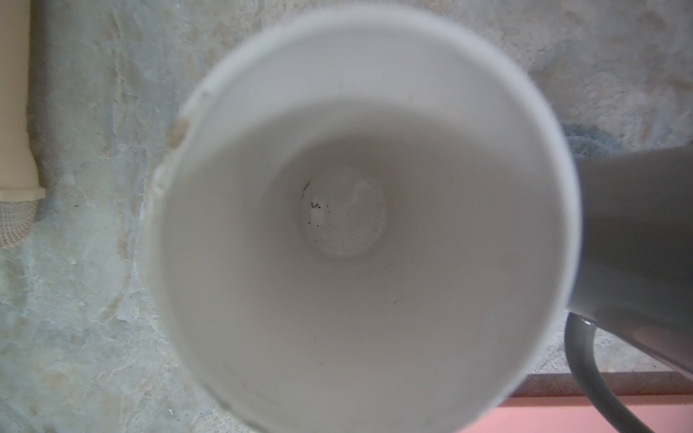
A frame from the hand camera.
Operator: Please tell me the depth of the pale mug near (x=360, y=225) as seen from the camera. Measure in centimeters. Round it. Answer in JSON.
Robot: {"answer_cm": 15}
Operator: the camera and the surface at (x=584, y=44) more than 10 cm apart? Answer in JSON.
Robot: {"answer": true}
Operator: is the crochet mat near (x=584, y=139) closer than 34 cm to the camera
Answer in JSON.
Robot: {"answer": true}
